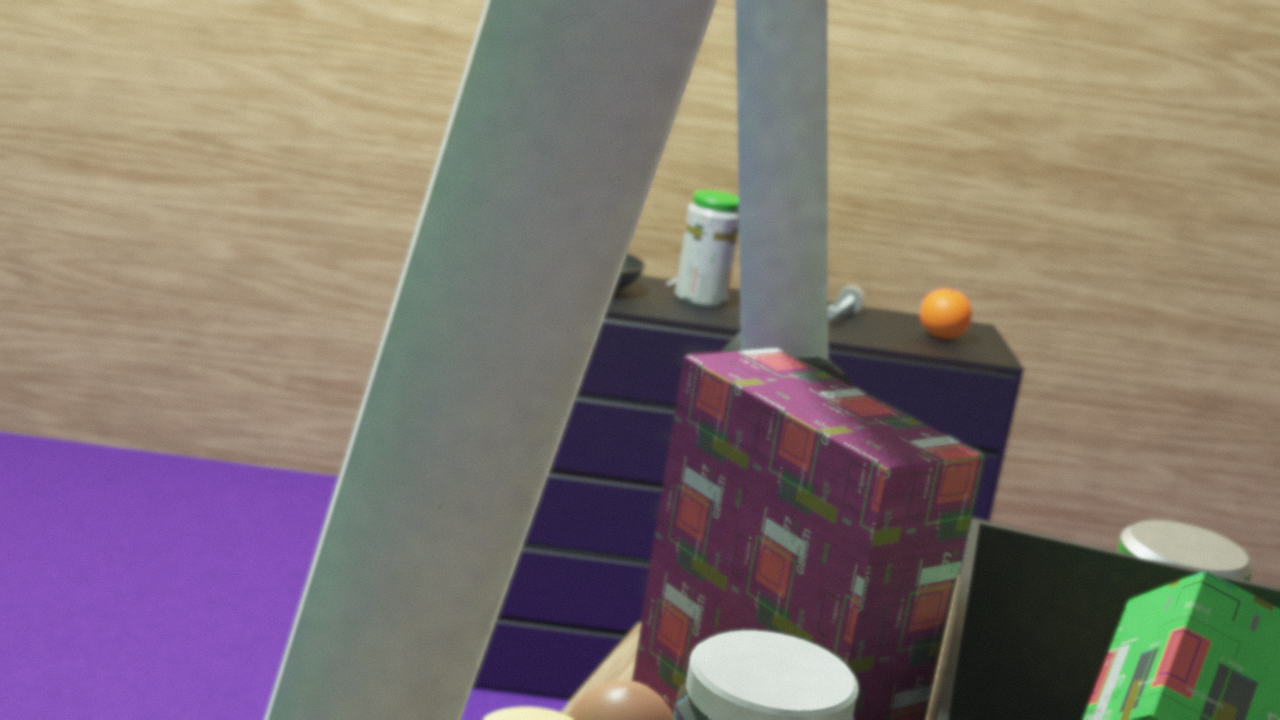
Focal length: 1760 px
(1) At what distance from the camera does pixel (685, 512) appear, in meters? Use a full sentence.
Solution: Seen from the camera, pixel (685, 512) lies at a depth of 0.910 m.
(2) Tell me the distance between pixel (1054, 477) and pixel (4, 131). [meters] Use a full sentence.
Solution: Going straight from pixel (1054, 477) to pixel (4, 131) covers 1.923 m.
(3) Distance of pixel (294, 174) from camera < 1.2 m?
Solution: No
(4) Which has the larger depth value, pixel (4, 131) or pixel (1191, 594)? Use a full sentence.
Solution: Of pixel (4, 131) and pixel (1191, 594), the one farther from the camera is pixel (4, 131).
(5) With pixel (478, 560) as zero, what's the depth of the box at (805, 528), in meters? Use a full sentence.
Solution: Along the optical axis, the box at (805, 528) is offset behind pixel (478, 560) by 0.362 m.
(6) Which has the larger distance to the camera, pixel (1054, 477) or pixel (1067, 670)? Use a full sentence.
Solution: Comparing pixel (1054, 477) with pixel (1067, 670), the object at greater depth is pixel (1054, 477).
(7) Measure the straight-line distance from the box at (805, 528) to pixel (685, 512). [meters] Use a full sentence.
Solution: The segment joining the box at (805, 528) and pixel (685, 512) has a length of 0.093 m.
